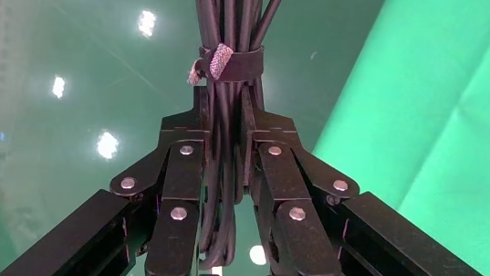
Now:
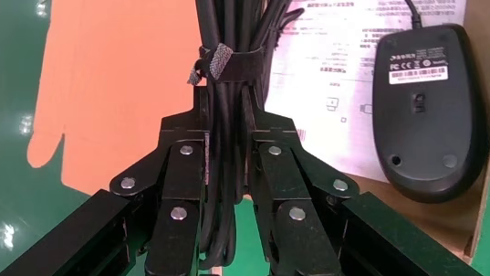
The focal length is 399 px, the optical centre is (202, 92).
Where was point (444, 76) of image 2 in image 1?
out of view
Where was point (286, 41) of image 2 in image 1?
out of view
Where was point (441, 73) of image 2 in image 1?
out of view
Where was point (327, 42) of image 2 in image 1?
out of view
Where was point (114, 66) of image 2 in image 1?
out of view
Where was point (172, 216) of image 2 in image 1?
on the gripper
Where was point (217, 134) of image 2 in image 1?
moved
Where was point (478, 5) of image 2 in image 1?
out of view
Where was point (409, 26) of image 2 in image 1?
out of view
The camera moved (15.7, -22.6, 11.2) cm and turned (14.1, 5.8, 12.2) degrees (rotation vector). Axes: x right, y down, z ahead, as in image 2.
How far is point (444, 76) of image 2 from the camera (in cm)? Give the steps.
Match in image 1: out of view, so can't triangulate
Estimated depth ≈ 21.6 cm
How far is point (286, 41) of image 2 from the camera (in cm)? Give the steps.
Match in image 1: out of view, so can't triangulate
Estimated depth ≈ 30.4 cm
